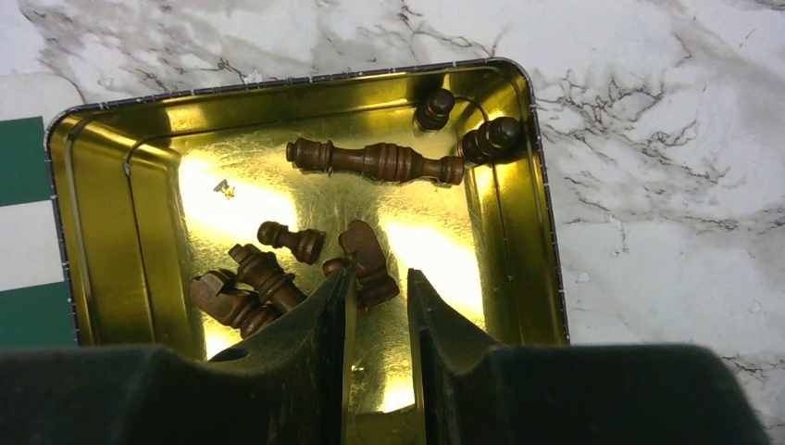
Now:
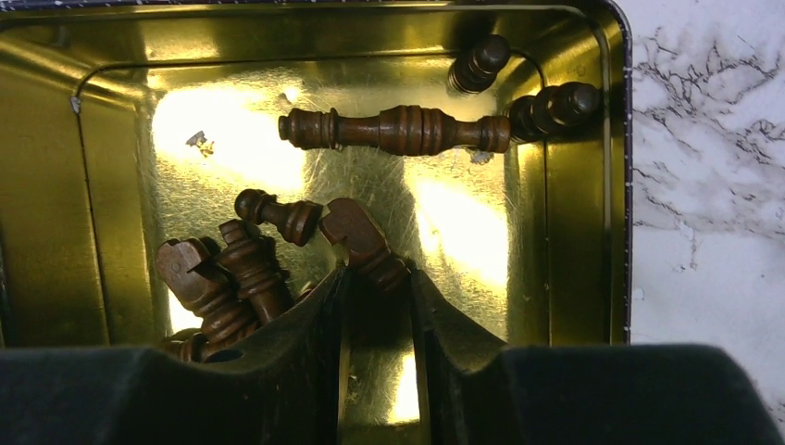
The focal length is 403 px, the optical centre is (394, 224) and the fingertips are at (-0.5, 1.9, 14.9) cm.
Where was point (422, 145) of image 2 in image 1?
[396, 172]
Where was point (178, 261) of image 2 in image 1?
[207, 290]
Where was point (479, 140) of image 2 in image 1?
[440, 173]
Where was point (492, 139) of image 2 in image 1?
[450, 172]
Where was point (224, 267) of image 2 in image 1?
[244, 285]
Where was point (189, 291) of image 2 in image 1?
[221, 309]
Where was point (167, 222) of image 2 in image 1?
[200, 254]
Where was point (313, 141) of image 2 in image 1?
[312, 163]
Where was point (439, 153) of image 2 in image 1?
[409, 180]
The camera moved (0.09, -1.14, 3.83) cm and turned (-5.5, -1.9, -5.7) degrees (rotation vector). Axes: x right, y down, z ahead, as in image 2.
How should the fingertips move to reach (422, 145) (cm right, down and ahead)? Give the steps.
In image 1: (396, 172)
Lens distortion: small, but the point shifts too little to triangulate reliably
Estimated depth ≈ 13.8 cm
Right of the camera = (x - centre x) · depth / focal length = (422 - 394) · 13.8 / 403 = 1.0 cm
Down from the camera = (y - centre y) · depth / focal length = (145 - 224) · 13.8 / 403 = -2.7 cm
From the fingertips = (right, down, depth) - fingertips = (1.0, -2.7, 13.8) - (-0.5, 1.9, 14.9) = (1.5, -4.6, -1.1) cm
If I closed now, would that point be between the fingertips? no
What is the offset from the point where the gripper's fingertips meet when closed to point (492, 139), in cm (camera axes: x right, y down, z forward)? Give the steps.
In image 1: (450, 172)
Lens distortion: small
Without the rotation = (450, 172) rotated by (5.5, 1.9, 5.7) degrees = (472, 138)
Shift in x = 472 - 492 = -20 px
Pixels from centre = 472 - 394 = 78 px
Depth = (focal length · move right - pixels from centre · move ahead) / shift = (403 · 0.09 - 78 · 3.83) / (-20) = (36.27 - 298.74) / (-20) = -262.47 / (-20) = 13.1 cm
Right of the camera = (x - centre x) · depth / focal length = (492 - 394) · 13.1 / 403 = 3.2 cm
Down from the camera = (y - centre y) · depth / focal length = (139 - 224) · 13.1 / 403 = -2.8 cm
From the fingertips = (right, down, depth) - fingertips = (3.2, -2.8, 13.1) - (-0.5, 1.9, 14.9) = (3.7, -4.7, -1.8) cm
If I closed now, would that point be between the fingertips? no
